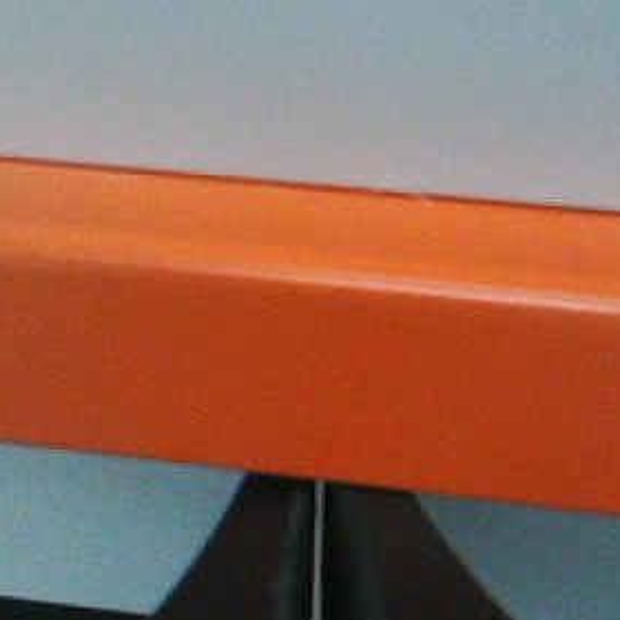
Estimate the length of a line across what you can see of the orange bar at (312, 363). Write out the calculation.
Real size ≈ 3.0 cm
Edges: (302, 475), (328, 190)
Size in pixels = √((328 - 302)² + (475 - 190)²) = 286 px
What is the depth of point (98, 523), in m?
0.158
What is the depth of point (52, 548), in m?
0.159
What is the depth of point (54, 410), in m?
0.107
